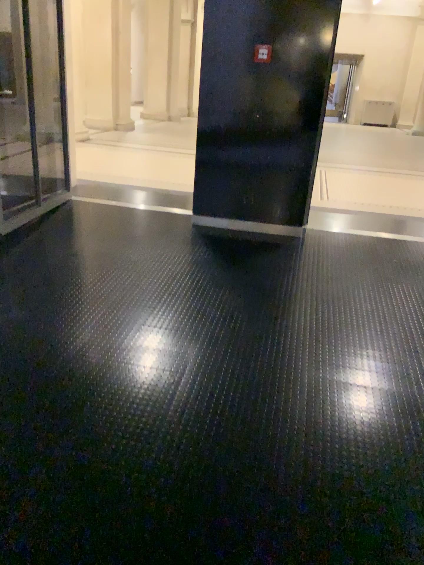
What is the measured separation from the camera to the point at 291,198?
14.0 feet

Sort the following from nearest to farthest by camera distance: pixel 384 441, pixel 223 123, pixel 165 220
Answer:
1. pixel 384 441
2. pixel 223 123
3. pixel 165 220

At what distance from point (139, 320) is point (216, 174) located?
190 cm

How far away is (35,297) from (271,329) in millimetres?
1485

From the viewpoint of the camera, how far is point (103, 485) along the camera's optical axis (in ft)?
5.65

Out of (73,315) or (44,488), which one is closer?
(44,488)

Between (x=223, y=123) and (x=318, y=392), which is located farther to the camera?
(x=223, y=123)

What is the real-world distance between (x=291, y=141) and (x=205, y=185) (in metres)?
0.85

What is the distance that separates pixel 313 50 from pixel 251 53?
49 cm

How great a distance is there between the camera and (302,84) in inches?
151

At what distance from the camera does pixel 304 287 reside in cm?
331

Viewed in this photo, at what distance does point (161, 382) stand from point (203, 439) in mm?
427

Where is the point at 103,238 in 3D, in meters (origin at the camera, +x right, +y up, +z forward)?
(-0.90, 0.32, 3.94)

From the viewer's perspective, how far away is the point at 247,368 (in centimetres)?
242

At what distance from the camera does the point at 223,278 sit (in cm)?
338

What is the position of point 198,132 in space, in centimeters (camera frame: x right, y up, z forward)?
(-11, 125, 407)

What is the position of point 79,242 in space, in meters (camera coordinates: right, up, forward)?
(-1.07, 0.27, 3.82)

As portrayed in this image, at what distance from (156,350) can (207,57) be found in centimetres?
260

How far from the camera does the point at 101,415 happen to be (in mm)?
2057

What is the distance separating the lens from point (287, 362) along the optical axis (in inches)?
98.5

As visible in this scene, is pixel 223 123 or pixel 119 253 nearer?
pixel 119 253

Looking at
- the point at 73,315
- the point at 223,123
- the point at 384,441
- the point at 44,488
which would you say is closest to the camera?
the point at 44,488

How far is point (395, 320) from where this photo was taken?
2961 mm
